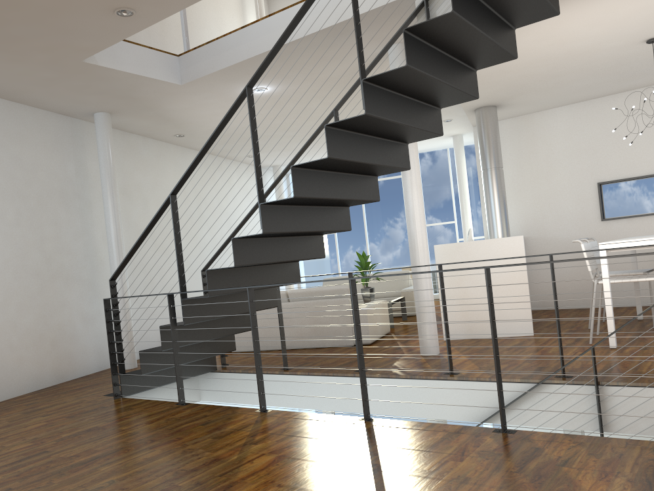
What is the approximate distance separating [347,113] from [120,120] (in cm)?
238

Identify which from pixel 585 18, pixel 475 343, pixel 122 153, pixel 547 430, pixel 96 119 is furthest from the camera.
pixel 122 153

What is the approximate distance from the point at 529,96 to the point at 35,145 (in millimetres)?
4599

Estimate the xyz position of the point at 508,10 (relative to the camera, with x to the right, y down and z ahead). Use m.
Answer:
(0.94, -1.21, 3.05)

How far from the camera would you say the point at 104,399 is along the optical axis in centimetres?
407

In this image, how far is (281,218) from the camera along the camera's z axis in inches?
134

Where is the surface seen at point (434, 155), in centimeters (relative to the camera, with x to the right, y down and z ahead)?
(175, -146, 954)

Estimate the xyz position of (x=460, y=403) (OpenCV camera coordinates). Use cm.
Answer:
(83, 98, 359)

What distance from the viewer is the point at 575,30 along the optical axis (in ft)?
13.3

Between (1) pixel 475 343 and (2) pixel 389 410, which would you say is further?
(1) pixel 475 343

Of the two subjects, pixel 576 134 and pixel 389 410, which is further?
pixel 576 134

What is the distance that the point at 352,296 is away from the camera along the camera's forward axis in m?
2.86

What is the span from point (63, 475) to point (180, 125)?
172 inches

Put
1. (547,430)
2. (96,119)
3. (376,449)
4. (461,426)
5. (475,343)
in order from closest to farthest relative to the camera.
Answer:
(376,449), (461,426), (547,430), (475,343), (96,119)

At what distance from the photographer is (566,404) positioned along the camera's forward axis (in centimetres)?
323

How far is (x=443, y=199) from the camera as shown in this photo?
9.50m

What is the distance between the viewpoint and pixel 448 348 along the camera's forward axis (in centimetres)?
370

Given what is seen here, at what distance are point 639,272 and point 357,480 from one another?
362 cm

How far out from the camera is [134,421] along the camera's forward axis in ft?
10.9

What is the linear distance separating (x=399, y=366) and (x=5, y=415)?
2.71 m

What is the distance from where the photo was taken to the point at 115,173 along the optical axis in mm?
5470

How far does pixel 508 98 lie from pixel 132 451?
4.72m

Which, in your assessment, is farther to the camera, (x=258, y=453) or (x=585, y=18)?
(x=585, y=18)
